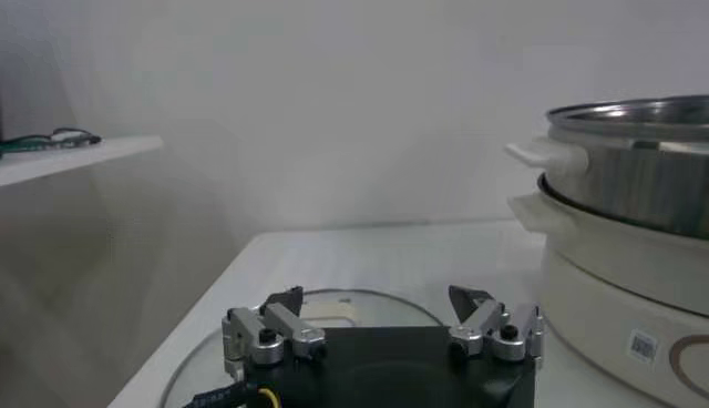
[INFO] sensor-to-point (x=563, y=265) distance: 13.4 inches
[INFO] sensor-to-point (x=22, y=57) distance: 25.9 inches
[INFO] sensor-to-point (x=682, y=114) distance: 16.3 inches
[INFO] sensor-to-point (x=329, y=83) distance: 25.1 inches
